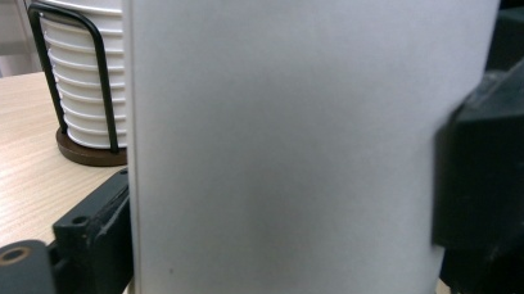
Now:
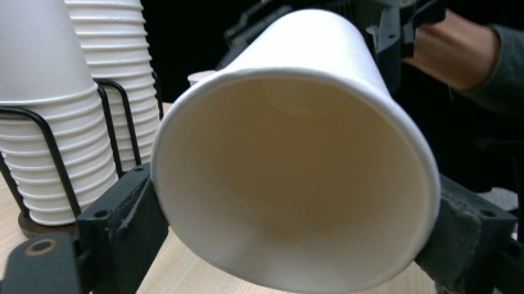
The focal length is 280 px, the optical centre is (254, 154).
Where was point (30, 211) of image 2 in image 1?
[68, 128]
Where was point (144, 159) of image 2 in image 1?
hidden
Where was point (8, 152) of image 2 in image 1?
[57, 60]
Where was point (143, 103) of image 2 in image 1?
hidden
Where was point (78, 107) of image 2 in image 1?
hidden
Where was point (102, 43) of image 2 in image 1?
out of view
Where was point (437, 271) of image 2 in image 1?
on the gripper
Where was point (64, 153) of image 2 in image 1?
[112, 73]
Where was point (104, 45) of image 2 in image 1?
out of view
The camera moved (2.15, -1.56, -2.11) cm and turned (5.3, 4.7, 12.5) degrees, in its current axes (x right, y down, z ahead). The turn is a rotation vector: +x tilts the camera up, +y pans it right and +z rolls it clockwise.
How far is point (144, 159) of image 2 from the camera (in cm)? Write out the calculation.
Same point in image 1: hidden, so can't triangulate
Depth ≈ 35.4 cm
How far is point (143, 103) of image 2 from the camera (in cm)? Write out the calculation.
Same point in image 1: hidden, so can't triangulate
Depth ≈ 33.2 cm
